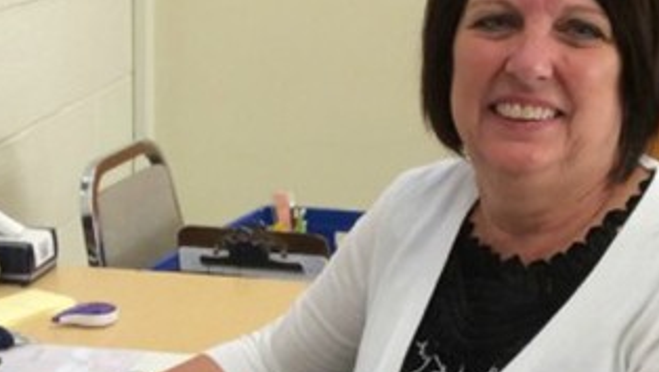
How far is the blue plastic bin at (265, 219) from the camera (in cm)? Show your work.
Opposite edges: (153, 268), (363, 212)
True size ≈ 39.7 cm
Size in the image = sqrt((363 - 153)^2 + (268 - 212)^2) = 217 px
Focal length ≈ 1600 px
Distance = focal length * true size / size in the image = 1600 * 39.7 / 217 = 292.7 cm
